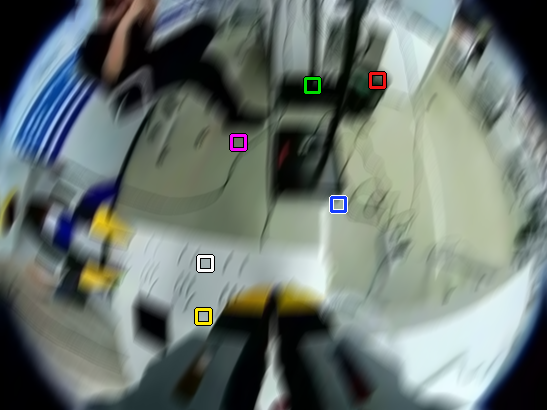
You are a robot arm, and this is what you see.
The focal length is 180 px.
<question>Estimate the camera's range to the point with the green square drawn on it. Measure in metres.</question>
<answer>1.056 metres, roughly.</answer>
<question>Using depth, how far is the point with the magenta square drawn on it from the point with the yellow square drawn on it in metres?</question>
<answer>They're about 1.066 metres apart.</answer>
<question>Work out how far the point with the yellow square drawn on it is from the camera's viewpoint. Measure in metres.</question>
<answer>Approximately 0.115 metres.</answer>
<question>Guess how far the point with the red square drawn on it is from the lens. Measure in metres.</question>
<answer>Close to 0.819 metres.</answer>
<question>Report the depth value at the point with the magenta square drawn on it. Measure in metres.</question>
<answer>Around 1.050 metres.</answer>
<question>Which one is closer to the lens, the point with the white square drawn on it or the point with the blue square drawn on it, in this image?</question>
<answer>The point with the white square drawn on it, it seems.</answer>
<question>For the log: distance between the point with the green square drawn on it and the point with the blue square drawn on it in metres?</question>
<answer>I'd say 0.878 metres.</answer>
